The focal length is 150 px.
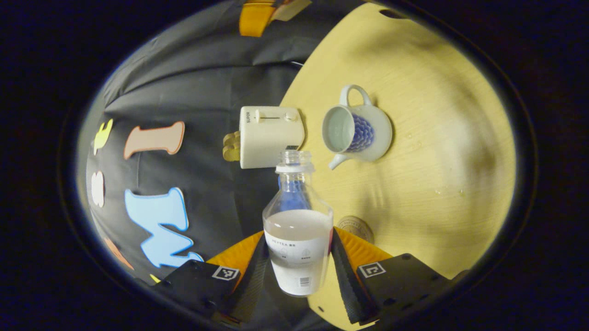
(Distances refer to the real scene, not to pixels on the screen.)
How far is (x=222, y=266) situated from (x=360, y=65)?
342 millimetres

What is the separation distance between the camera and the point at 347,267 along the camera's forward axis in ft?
0.229

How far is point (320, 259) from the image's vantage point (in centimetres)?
10.2

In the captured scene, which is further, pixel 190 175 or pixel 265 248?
pixel 190 175

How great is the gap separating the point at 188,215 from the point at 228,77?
25.70 inches

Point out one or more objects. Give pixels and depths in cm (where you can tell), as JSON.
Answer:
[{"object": "white toaster", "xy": [271, 135], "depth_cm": 34.8}, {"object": "pale wooden desk", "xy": [437, 151]}, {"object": "white label", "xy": [298, 239], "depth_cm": 9.4}, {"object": "round brown coaster", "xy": [355, 228], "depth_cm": 20.9}]

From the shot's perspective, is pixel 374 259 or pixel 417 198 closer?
pixel 374 259

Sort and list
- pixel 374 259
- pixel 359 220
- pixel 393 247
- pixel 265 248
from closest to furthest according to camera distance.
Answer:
pixel 374 259, pixel 265 248, pixel 393 247, pixel 359 220

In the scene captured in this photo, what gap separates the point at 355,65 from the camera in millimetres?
189

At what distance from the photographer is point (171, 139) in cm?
40.3

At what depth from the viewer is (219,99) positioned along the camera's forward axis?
488 millimetres

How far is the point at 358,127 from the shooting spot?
0.138m

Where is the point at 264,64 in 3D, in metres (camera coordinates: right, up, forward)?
(-0.135, 0.548, 0.505)

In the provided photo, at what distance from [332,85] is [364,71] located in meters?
0.088

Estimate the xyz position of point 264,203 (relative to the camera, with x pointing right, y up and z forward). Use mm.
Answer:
(-99, -134, 480)

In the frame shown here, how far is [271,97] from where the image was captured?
22.26 inches

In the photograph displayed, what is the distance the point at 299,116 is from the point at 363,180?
10.28 inches

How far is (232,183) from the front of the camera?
45.6 cm
